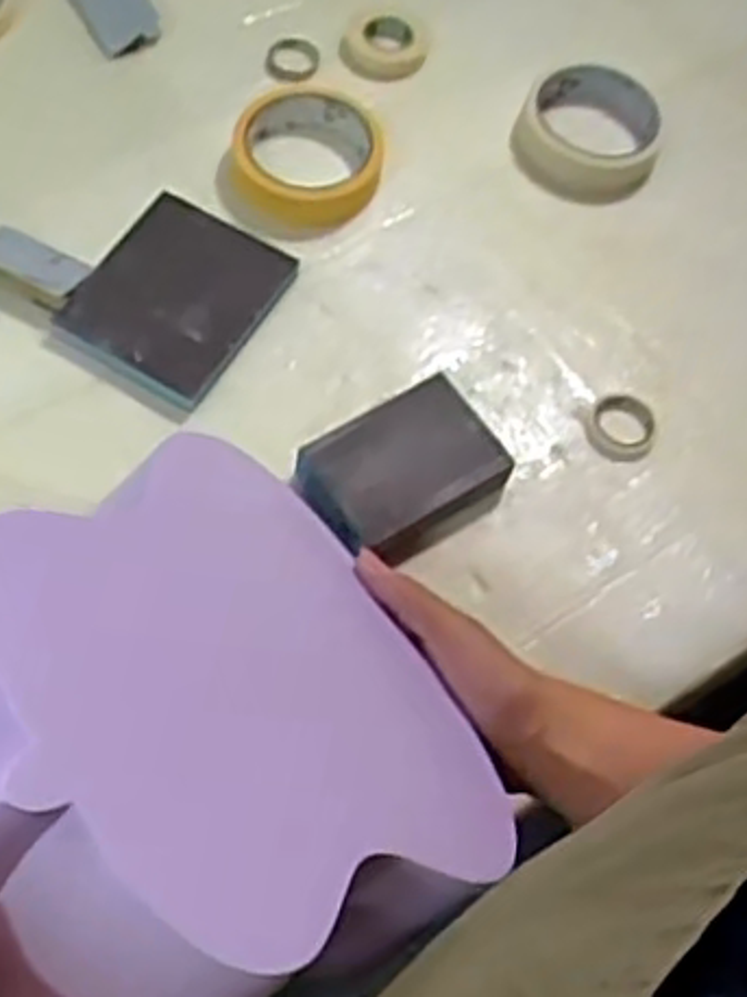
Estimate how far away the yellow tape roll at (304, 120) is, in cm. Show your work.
Opposite edges: (225, 159), (383, 159)
Real span ≈ 9.3 cm
Span in the image = 383 - 225 = 158 px
Focal length ≈ 1280 px
Depth = focal length * real span / span in the image = 1280 * 9.3 / 158 = 75.3 cm
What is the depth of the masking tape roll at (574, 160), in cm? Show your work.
Opposite edges: (511, 131), (661, 130)
Real span ≈ 9.1 cm
Span in the image = sqrt((661 - 511)^2 + (131 - 130)^2) = 150 px
Depth = focal length * real span / span in the image = 1280 * 9.1 / 150 = 77.7 cm
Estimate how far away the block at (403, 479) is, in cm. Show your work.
Opposite edges: (323, 520), (484, 422)
Real span ≈ 9.9 cm
Span in the image = sqrt((484 - 323)^2 + (520 - 422)^2) = 188 px
Depth = focal length * real span / span in the image = 1280 * 9.9 / 188 = 67.4 cm
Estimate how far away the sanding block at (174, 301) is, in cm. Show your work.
Opposite edges: (229, 223), (115, 373)
Real span ≈ 10.6 cm
Span in the image = sqrt((229 - 115)^2 + (373 - 223)^2) = 188 px
Depth = focal length * real span / span in the image = 1280 * 10.6 / 188 = 72.2 cm
